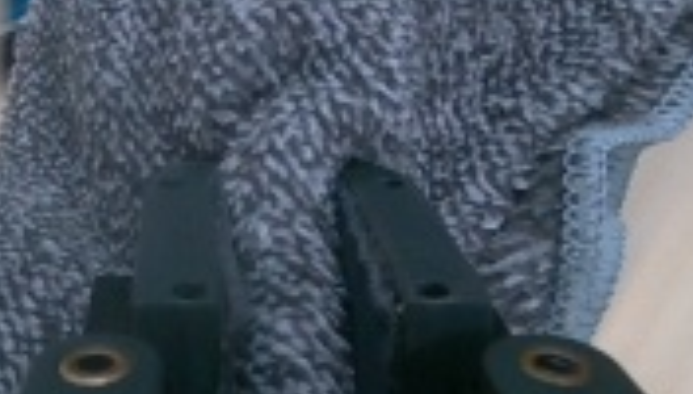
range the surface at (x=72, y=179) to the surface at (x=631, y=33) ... 7.2 centimetres.
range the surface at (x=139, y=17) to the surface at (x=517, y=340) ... 6.1 centimetres.
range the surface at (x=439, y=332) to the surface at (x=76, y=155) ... 6.0 centimetres.
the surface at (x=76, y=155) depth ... 11.3 centimetres.
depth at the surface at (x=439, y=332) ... 7.5 centimetres.
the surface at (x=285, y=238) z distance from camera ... 9.1 centimetres.
